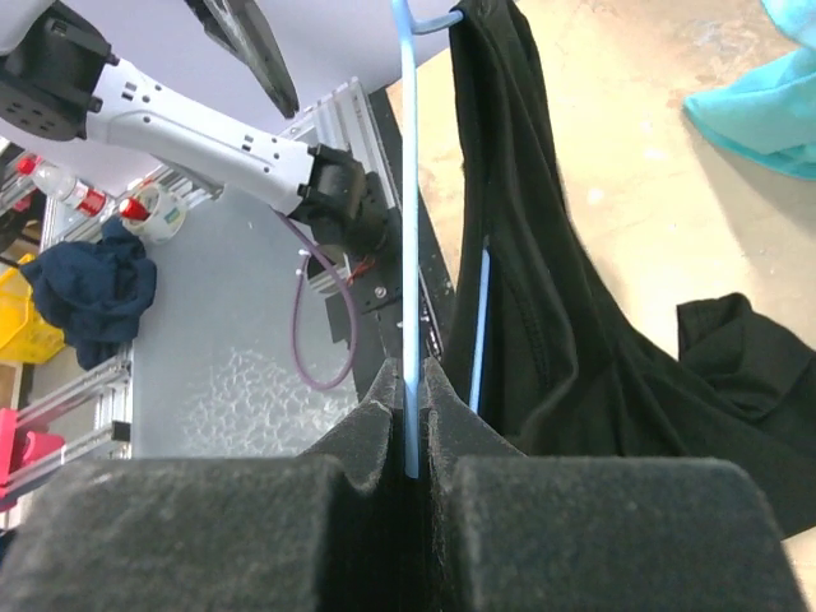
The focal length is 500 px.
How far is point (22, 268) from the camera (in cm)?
74.8
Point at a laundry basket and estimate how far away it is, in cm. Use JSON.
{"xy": [29, 341], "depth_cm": 231.6}
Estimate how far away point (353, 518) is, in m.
0.048
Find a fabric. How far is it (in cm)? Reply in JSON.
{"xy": [94, 290], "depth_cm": 75.7}
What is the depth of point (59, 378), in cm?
236.4
